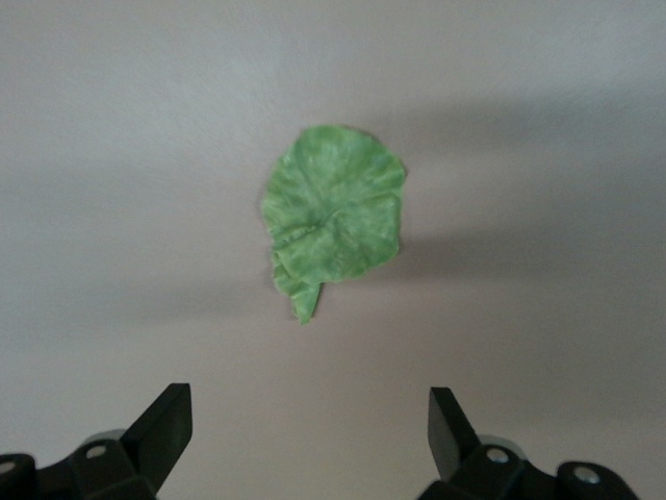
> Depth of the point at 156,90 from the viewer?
It's 27.8 cm away.
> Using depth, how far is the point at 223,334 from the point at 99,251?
Roughly 11.9 cm.
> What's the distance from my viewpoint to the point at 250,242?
Its depth is about 31.1 cm.
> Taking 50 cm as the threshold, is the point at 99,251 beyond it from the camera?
No.
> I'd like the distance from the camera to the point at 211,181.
Estimated at 29.7 cm.
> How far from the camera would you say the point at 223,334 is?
33.8 cm or so.
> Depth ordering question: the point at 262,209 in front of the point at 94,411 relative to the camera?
Yes.
